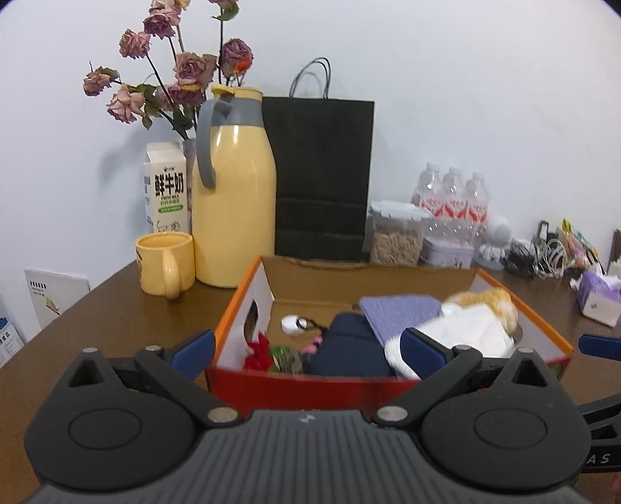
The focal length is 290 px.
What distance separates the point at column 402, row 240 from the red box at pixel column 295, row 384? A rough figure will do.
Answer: Around 427 mm
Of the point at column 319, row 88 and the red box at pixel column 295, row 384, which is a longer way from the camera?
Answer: The point at column 319, row 88
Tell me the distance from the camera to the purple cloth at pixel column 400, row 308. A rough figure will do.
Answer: Around 280 mm
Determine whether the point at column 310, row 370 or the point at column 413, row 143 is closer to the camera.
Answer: The point at column 310, row 370
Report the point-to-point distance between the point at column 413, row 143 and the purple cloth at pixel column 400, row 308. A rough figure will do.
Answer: Around 473 mm
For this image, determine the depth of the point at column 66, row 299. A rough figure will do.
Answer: Around 760 mm
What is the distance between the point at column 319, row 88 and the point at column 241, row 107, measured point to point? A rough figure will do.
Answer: Around 268 mm
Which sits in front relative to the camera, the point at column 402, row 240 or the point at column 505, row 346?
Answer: The point at column 505, row 346
